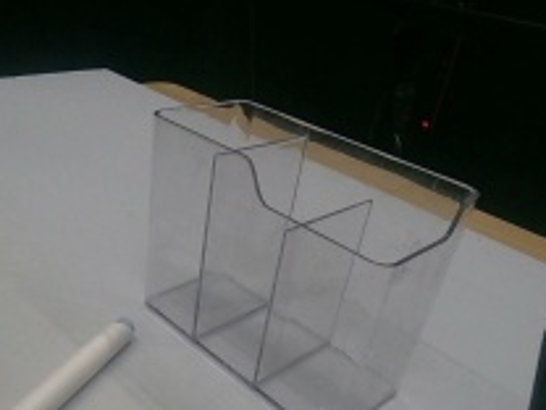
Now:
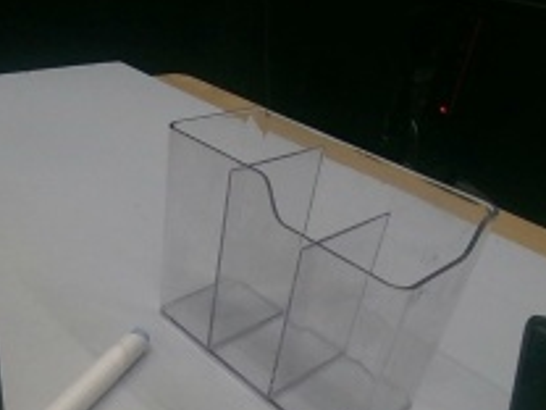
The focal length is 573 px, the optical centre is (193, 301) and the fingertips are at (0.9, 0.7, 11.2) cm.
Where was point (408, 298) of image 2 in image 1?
[391, 275]
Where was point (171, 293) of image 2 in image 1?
[157, 286]
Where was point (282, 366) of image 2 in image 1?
[266, 355]
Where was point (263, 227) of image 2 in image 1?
[248, 211]
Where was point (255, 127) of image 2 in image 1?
[241, 115]
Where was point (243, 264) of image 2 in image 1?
[228, 257]
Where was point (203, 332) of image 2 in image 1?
[188, 323]
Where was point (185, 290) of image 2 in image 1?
[170, 283]
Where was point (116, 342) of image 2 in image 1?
[101, 332]
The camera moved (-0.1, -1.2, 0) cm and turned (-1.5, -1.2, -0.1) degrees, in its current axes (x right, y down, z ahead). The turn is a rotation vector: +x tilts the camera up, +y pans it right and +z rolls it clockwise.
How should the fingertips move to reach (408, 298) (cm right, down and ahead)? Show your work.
In image 1: (391, 275)
Lens distortion: small
With the camera's turn undone = (391, 275) rotated by (1.5, 1.2, 0.1) degrees = (405, 260)
Parallax in y = 260 - 298 = -38 px
Pixels from centre = 260 - 301 = -41 px
Depth = (focal length · move down - pixels from centre · move ahead) / parallax = (573 · (-1.2) - (-41) · 0) / (-38) = (-687.6 - 0) / (-38) = -687.6 / (-38) = 18.1 cm
Right of the camera = (x - centre x) · depth / focal length = (408 - 193) · 18.1 / 573 = 6.8 cm
Down from the camera = (y - centre y) · depth / focal length = (298 - 301) · 18.1 / 573 = -0.1 cm
From the fingertips = (right, down, depth) - fingertips = (6.8, -0.1, 18.1) - (0.9, 0.7, 11.2) = (5.9, -0.8, 6.9) cm
Between the fingers? no
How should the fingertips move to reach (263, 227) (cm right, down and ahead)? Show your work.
In image 1: (248, 211)
Lens distortion: small
With the camera's turn undone = (248, 211) rotated by (1.5, 1.2, 0.1) degrees = (261, 195)
Parallax in y = 195 - 227 = -32 px
Pixels from centre = 195 - 301 = -106 px
Depth = (focal length · move down - pixels from centre · move ahead) / parallax = (573 · (-1.2) - (-106) · 0) / (-32) = (-687.6 - 0) / (-32) = -687.6 / (-32) = 21.5 cm
Right of the camera = (x - centre x) · depth / focal length = (263 - 193) · 21.5 / 573 = 2.6 cm
Down from the camera = (y - centre y) · depth / focal length = (227 - 301) · 21.5 / 573 = -2.8 cm
From the fingertips = (right, down, depth) - fingertips = (2.6, -2.8, 21.5) - (0.9, 0.7, 11.2) = (1.7, -3.5, 10.3) cm
Between the fingers? no
